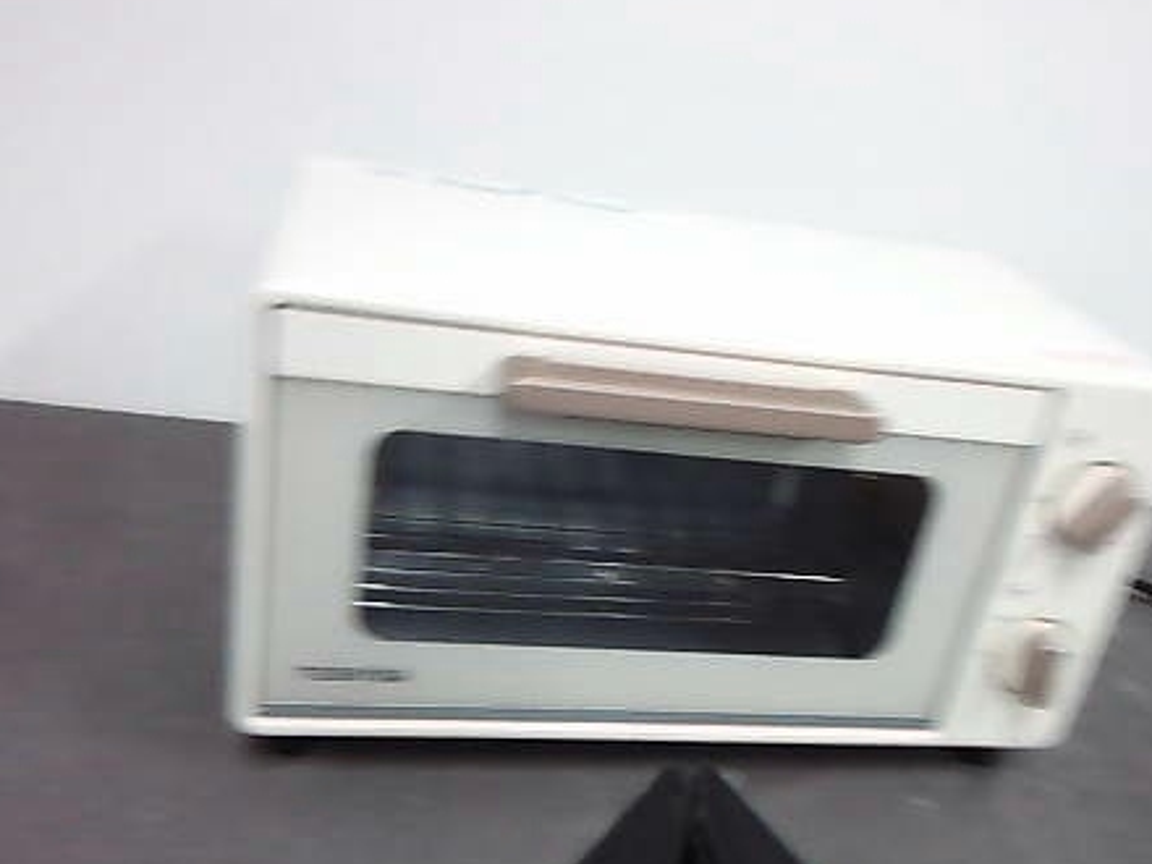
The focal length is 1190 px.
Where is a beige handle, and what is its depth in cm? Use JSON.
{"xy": [543, 383], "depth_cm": 38.6}
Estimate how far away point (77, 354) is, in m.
0.74
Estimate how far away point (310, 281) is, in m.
0.39
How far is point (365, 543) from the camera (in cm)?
43.4
